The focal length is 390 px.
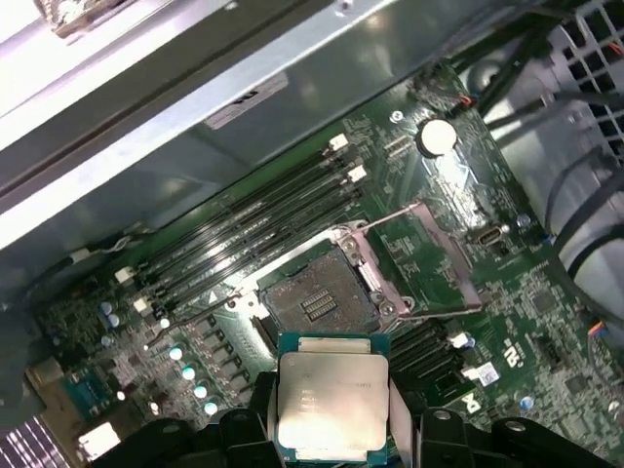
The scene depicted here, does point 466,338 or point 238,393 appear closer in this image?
point 466,338

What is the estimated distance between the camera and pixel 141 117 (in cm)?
9.0

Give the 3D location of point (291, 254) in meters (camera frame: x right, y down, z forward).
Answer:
(-0.012, 0.010, 0.243)

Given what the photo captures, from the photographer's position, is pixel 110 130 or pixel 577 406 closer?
pixel 110 130

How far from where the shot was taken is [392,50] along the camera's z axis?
169 mm

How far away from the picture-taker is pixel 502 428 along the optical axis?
105mm

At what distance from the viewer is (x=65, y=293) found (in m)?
0.248

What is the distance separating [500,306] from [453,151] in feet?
0.338

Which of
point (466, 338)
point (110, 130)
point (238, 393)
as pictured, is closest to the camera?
point (110, 130)

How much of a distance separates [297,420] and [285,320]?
0.307 ft

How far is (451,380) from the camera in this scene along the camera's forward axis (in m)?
0.232

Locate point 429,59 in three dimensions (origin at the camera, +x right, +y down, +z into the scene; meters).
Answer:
(0.070, -0.106, 0.226)

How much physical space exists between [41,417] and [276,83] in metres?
0.228

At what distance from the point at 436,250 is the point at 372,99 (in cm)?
10.1

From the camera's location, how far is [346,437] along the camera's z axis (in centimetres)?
15.3

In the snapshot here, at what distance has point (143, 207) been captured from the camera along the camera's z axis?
191mm

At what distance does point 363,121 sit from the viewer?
23.8cm

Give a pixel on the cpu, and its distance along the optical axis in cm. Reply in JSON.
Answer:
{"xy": [330, 410], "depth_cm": 15.3}
